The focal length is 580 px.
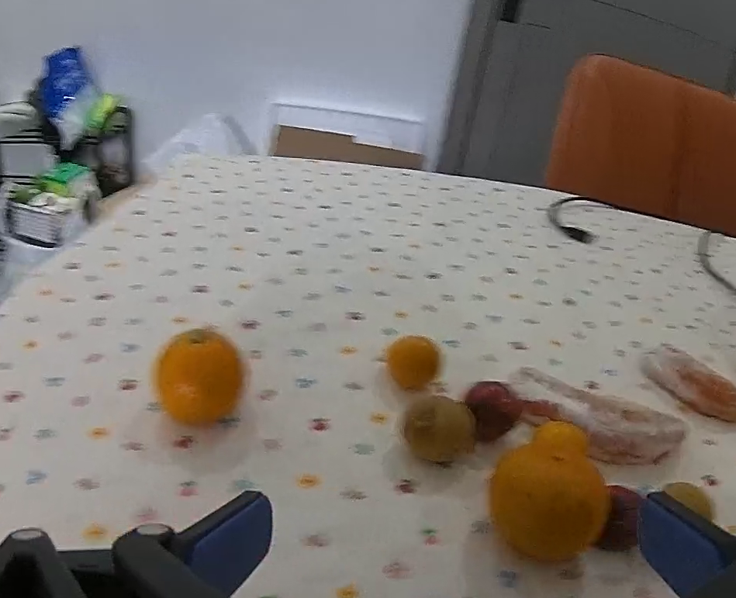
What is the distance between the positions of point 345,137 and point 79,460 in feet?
5.139

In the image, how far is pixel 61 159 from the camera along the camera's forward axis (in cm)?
163.7

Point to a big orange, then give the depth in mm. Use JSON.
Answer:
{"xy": [549, 502], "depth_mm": 173}

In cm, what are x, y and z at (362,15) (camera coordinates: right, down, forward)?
(-4.2, -83.0, 155.4)

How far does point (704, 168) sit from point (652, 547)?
2.480 ft

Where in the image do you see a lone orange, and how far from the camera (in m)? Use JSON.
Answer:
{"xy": [198, 375], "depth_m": 0.214}

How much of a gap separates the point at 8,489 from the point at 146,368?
0.089m

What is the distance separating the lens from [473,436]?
8.76 inches

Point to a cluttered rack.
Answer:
(37,169)

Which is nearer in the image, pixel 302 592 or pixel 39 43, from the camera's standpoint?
pixel 302 592

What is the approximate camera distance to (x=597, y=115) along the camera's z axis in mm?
620

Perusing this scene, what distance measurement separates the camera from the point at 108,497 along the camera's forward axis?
187mm

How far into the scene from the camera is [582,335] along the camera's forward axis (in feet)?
1.055

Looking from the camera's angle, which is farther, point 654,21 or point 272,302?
point 654,21

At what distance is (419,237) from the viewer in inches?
16.30

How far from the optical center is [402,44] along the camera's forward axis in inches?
62.51

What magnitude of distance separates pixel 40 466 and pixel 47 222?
1492 mm

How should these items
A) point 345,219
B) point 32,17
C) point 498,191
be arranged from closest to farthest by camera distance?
point 345,219, point 498,191, point 32,17

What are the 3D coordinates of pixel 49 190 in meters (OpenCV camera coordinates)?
(-0.928, -0.329, 1.470)

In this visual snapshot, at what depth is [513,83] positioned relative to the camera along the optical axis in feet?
5.222
